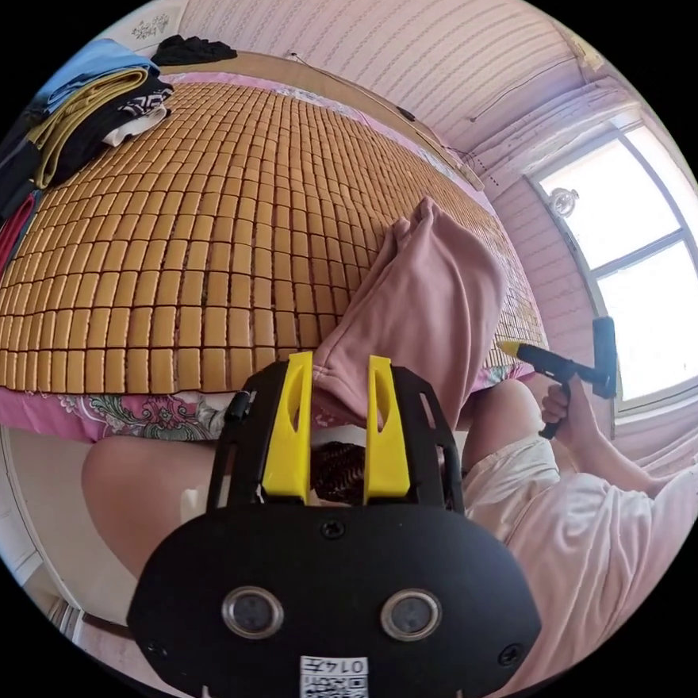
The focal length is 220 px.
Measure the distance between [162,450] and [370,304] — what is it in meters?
0.271

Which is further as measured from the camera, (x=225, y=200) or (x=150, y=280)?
(x=225, y=200)

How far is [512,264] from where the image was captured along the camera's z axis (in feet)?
2.941

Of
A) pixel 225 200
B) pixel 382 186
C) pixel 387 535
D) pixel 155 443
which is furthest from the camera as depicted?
pixel 382 186

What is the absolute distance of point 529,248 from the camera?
4.484 feet

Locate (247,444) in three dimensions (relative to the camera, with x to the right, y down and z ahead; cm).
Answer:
(-3.5, 3.3, 6.9)

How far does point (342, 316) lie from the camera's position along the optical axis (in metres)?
0.266

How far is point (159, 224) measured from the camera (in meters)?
0.171

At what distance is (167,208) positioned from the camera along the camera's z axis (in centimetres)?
17.9

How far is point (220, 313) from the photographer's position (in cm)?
19.4

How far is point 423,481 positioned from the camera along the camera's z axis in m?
0.062

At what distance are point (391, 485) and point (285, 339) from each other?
18.8 cm

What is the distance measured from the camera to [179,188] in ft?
0.620

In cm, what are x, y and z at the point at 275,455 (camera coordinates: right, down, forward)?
(-2.4, 3.6, 6.7)

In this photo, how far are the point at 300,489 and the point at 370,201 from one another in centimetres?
45.0

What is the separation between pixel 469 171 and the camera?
1031 mm

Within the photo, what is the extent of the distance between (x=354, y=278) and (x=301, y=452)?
10.16 inches

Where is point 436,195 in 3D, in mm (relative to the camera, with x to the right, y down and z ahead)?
(289, -502, 602)

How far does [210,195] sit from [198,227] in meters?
0.058

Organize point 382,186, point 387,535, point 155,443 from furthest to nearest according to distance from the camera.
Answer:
1. point 382,186
2. point 155,443
3. point 387,535

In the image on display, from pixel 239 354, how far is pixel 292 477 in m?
0.162
